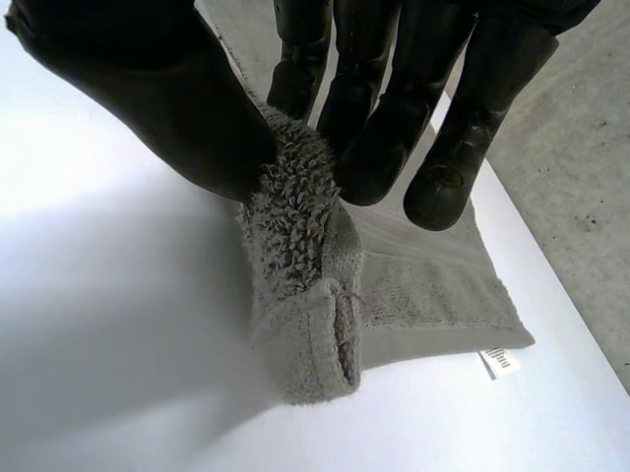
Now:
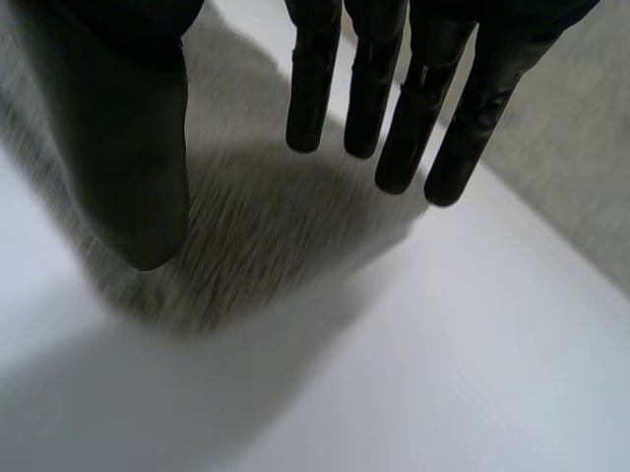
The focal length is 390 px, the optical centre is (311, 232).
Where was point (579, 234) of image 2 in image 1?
[629, 368]
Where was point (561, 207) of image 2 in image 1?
[617, 333]
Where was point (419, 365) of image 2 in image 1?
[408, 451]
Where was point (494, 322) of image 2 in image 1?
[502, 432]
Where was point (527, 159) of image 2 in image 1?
[595, 271]
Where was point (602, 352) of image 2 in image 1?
out of view
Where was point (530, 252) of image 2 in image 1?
[566, 369]
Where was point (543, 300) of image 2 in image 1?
[564, 427]
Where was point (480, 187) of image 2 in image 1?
[535, 284]
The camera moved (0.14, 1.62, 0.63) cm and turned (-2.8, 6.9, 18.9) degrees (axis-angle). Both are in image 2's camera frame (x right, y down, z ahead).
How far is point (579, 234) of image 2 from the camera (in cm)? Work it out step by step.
In image 1: (629, 368)
Lens distortion: small
Corrected for the turn = (629, 368) rotated by (2.8, -6.9, -18.9) degrees = (576, 245)
Parallax in y = 245 − 234 = 11 px
Pixels from centre = 245 − 232 = 13 px
Depth = (focal length × move down − pixels from centre × move ahead) ÷ parallax = (390 × 1.62 − 13 × 0.63) ÷ 11 = (631.8 − 8.19) ÷ 11 = 623.61 ÷ 11 = 56.7 cm
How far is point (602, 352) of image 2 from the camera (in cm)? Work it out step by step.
In image 1: out of view, so can't triangulate
Depth ≈ 36.8 cm
